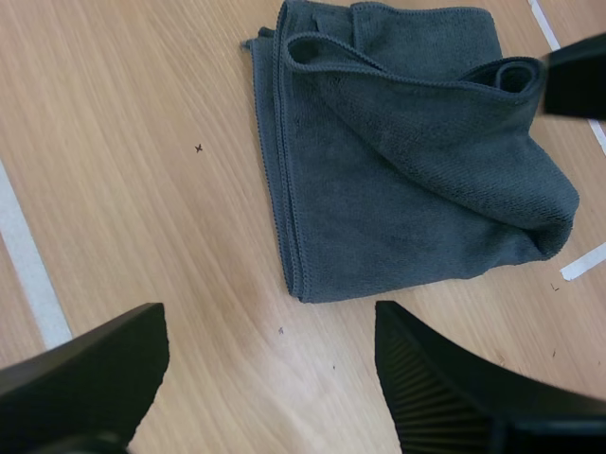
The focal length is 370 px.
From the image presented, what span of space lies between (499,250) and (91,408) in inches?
10.12

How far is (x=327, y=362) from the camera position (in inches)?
8.75

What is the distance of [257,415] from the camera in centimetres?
20.5

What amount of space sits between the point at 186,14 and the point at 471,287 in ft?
0.882

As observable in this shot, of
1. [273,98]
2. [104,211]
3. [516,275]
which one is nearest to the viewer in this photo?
[104,211]

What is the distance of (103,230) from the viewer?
200mm

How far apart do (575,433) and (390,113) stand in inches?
8.46

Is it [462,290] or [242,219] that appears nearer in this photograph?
[242,219]

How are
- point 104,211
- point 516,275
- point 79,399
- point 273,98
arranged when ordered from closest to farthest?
point 79,399, point 104,211, point 273,98, point 516,275

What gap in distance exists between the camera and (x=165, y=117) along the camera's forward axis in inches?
8.71

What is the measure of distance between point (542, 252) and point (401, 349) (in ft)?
0.770

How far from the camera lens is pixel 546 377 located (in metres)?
0.267

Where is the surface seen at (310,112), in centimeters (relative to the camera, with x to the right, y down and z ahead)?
(0.0, -7.6, 24.5)

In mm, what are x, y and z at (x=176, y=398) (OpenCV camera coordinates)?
(-71, 92, 195)

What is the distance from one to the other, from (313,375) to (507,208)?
0.171 meters

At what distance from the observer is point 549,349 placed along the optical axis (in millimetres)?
273

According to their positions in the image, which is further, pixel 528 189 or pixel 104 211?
pixel 528 189

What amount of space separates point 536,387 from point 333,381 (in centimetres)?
17.3

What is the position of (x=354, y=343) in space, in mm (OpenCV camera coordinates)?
(28, 74, 230)

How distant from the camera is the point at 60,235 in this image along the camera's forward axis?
193 millimetres

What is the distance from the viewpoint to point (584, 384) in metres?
0.276

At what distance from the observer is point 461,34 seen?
286 millimetres
